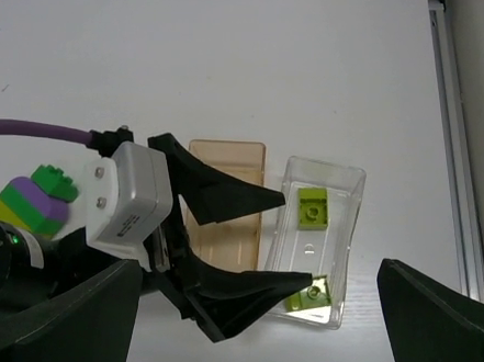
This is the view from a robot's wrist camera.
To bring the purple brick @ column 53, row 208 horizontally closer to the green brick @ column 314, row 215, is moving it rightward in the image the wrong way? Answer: no
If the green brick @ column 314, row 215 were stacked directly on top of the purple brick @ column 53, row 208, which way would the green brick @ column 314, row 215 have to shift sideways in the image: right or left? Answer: left
